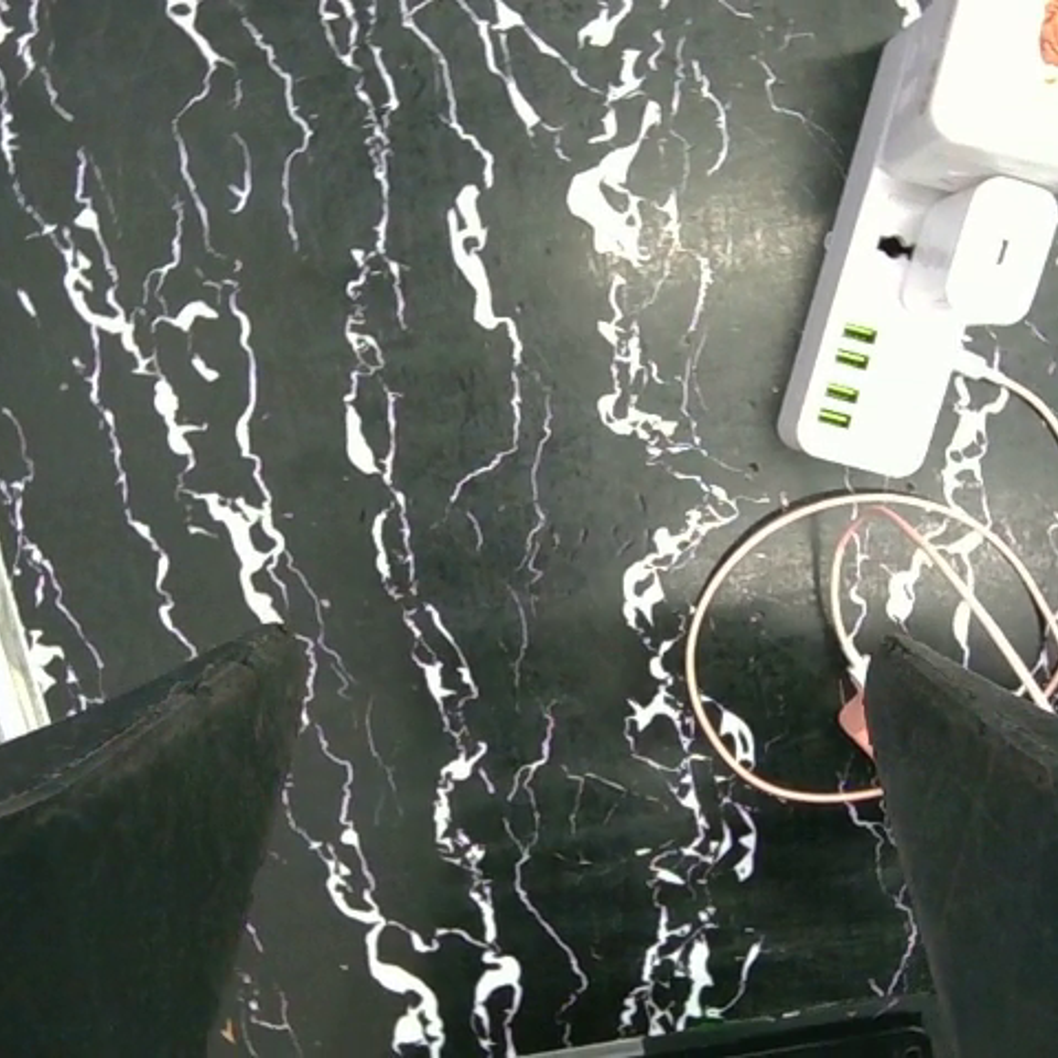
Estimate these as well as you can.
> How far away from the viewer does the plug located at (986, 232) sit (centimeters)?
29.2 centimeters
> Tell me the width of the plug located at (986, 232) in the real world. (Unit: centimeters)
4.1 centimeters
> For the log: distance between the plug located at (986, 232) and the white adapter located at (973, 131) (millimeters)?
34 millimeters
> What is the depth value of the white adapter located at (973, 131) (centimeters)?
27.0 centimeters
